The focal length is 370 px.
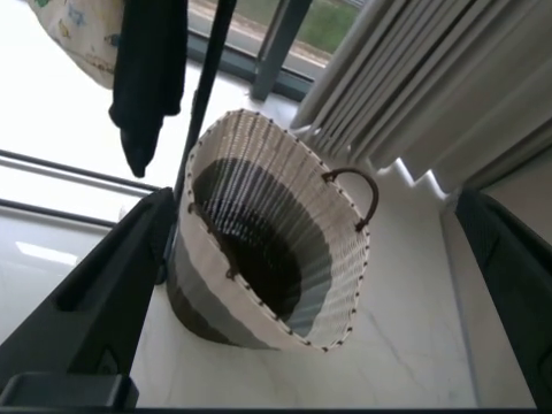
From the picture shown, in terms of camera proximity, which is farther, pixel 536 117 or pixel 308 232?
pixel 536 117

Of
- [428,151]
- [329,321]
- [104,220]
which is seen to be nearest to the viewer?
[329,321]

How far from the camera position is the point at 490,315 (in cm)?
121.4

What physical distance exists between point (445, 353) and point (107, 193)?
118.1 centimetres

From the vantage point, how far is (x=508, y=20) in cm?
100.8

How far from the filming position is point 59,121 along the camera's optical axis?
41.48 inches

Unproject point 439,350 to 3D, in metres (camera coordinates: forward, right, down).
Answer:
(1.214, 0.549, 0.479)

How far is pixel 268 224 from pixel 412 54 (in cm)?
66.1

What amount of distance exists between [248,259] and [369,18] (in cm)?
74.8

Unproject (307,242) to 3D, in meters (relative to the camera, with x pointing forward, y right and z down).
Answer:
(0.939, 0.081, 0.089)

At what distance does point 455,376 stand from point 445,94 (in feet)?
3.050

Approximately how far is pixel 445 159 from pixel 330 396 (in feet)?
3.356

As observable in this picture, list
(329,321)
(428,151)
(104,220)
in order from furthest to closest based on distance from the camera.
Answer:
(428,151) > (104,220) > (329,321)

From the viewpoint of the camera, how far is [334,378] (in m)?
1.043

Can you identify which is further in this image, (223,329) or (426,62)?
(426,62)

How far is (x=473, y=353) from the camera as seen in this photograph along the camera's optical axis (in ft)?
4.023

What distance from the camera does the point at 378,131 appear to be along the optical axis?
135.7cm

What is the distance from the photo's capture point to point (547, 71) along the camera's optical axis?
1.139 metres

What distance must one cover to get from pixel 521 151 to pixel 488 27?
0.548 m

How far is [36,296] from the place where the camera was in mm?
880

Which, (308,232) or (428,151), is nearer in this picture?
(308,232)

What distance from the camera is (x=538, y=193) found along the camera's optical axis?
4.200ft

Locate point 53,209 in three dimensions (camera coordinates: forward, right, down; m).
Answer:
(0.974, -0.581, 0.008)
